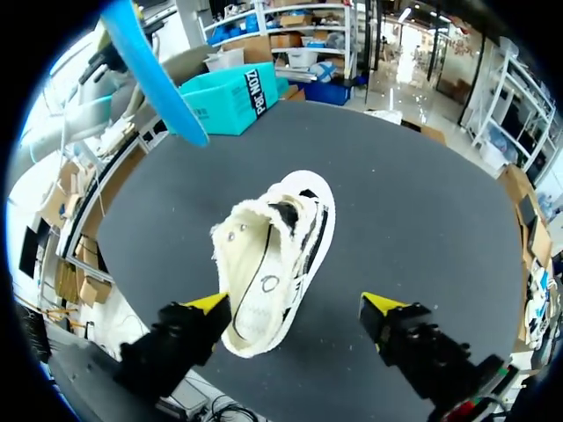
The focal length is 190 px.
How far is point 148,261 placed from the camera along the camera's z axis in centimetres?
27.5

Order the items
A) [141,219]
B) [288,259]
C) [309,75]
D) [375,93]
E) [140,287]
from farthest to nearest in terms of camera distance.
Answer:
[375,93] → [309,75] → [141,219] → [140,287] → [288,259]

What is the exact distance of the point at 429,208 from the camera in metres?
0.27

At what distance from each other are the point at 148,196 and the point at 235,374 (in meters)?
0.45

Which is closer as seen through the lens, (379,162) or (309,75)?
(379,162)

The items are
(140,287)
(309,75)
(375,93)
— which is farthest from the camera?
(375,93)

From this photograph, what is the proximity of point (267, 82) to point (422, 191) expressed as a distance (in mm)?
489

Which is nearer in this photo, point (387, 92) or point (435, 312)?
point (435, 312)

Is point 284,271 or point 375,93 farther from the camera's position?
point 375,93

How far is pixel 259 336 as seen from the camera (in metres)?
0.18

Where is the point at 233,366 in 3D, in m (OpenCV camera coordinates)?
(-0.082, 0.192, 0.188)

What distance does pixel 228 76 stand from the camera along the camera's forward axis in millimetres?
448

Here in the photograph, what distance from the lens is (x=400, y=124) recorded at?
106.9 cm

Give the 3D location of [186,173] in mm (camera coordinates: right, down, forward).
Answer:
(-255, -124, 377)

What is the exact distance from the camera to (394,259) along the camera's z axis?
0.784 ft

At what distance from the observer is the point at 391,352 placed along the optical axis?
0.196ft

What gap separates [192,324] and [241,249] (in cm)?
14.0

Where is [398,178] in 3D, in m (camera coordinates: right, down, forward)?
(0.204, -0.090, 0.309)

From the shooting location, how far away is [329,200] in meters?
0.25

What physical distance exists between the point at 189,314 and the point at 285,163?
1.084ft

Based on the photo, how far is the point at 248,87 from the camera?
35.7 centimetres

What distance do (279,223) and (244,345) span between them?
0.14m

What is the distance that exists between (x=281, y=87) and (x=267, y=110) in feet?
4.63
